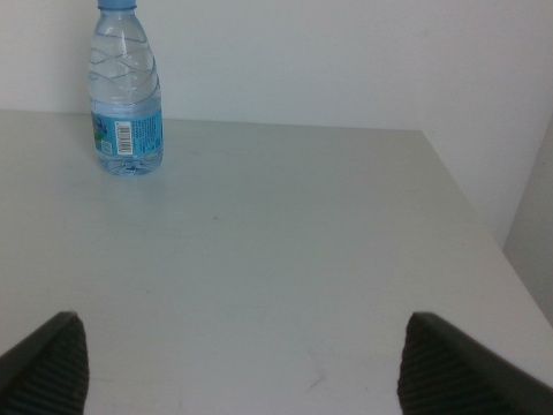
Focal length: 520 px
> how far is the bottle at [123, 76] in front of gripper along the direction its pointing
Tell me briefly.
The axial distance from the jaws to the bottle at [123, 76] is 383 mm.
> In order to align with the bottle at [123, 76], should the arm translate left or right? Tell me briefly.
In the photo, the bottle at [123, 76] is found to the left of the gripper.
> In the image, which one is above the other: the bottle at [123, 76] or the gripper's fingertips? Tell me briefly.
In the image, the bottle at [123, 76] is above the gripper's fingertips.
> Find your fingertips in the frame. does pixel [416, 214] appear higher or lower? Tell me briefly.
Pixel [416, 214] is higher in the frame.
